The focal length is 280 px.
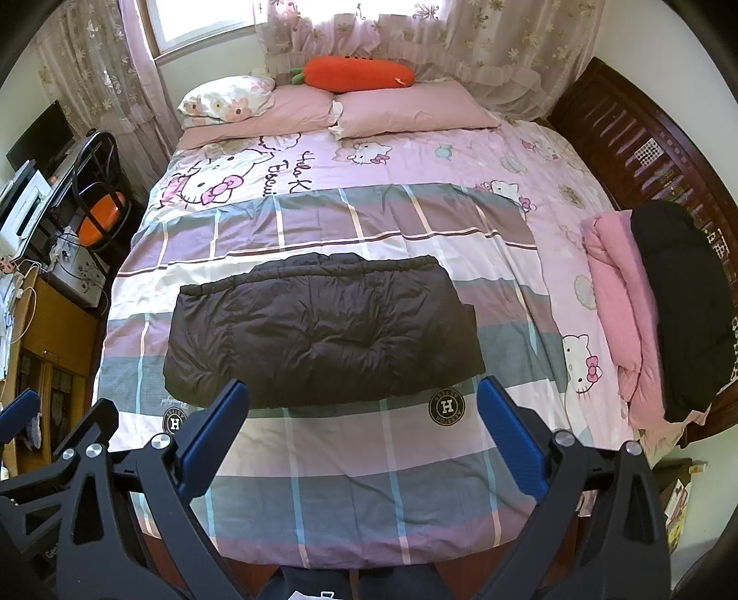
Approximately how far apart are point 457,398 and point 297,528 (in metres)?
0.44

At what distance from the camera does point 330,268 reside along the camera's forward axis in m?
0.54

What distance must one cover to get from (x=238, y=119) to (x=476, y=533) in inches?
59.03

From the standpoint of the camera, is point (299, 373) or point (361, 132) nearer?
point (299, 373)

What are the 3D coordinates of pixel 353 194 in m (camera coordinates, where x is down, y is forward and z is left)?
(-0.316, 0.792, 0.030)

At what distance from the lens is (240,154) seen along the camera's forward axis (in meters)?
0.90

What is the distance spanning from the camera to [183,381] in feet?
1.51

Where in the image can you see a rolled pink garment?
(618,314)

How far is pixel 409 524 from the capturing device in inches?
17.62

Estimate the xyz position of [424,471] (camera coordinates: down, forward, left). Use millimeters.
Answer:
(349, 503, -124)

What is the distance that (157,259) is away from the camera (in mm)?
699

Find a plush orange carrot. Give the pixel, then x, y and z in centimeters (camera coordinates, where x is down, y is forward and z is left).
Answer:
[360,74], at (-97.3, 93.1, 1.5)

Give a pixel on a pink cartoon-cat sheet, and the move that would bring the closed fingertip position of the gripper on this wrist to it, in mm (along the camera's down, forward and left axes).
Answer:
(415, 157), offset (-531, 746, -177)

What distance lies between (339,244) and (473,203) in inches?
16.62

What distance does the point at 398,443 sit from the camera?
53.0 cm

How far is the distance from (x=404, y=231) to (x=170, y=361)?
2.113 ft

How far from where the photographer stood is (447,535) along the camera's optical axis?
430 mm

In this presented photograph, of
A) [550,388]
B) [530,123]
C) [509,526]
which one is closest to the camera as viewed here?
[509,526]

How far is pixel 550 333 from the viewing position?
610 mm

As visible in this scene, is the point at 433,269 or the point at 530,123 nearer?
the point at 433,269
